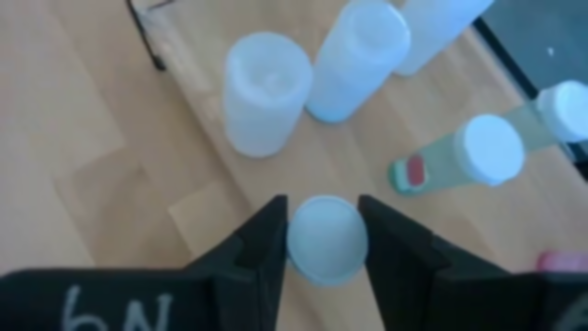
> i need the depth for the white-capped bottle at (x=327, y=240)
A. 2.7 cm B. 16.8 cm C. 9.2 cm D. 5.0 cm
C
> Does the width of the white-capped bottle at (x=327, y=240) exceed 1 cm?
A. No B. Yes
B
